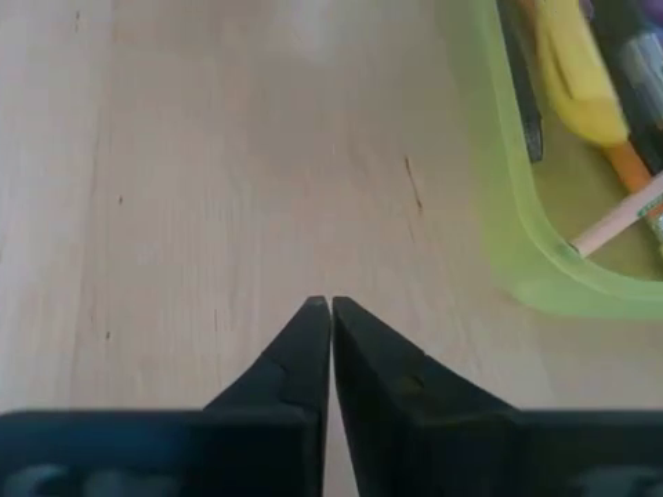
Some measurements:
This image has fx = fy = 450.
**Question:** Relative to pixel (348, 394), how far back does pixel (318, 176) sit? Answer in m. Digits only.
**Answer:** 0.069

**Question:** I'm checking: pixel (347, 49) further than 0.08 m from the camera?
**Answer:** Yep.

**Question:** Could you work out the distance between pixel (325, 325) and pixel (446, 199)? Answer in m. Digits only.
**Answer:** 0.085

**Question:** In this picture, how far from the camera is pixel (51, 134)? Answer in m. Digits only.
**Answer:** 0.152

